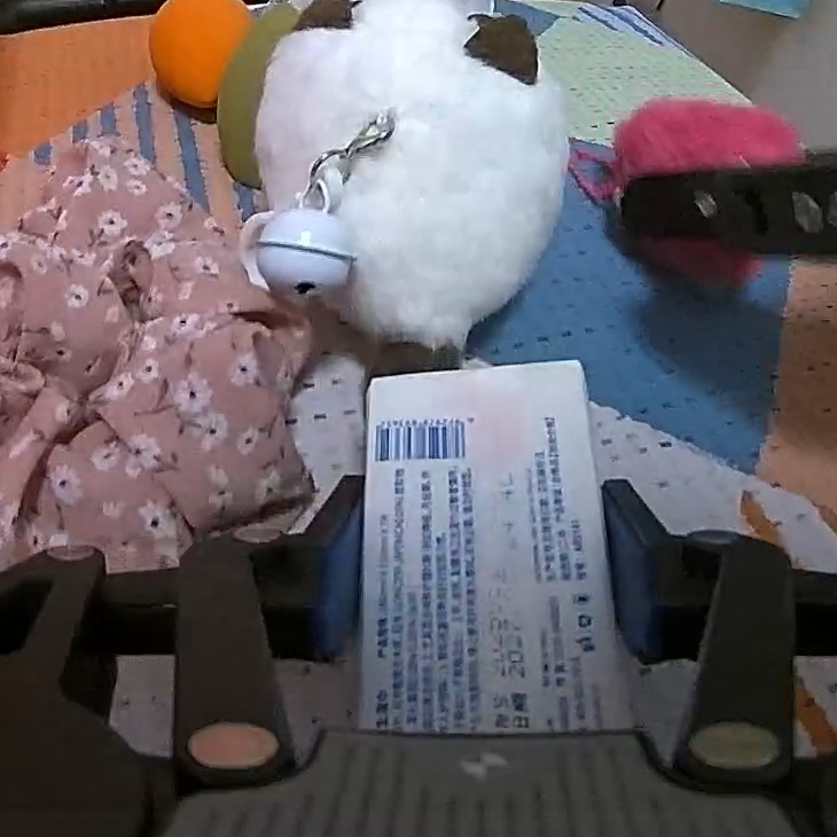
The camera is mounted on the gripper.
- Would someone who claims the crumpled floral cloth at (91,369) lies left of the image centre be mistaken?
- No
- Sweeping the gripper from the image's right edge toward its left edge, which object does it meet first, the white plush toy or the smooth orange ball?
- The white plush toy
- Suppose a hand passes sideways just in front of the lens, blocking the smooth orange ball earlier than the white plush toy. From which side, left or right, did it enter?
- Left
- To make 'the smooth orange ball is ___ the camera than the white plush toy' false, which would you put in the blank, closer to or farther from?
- Closer to
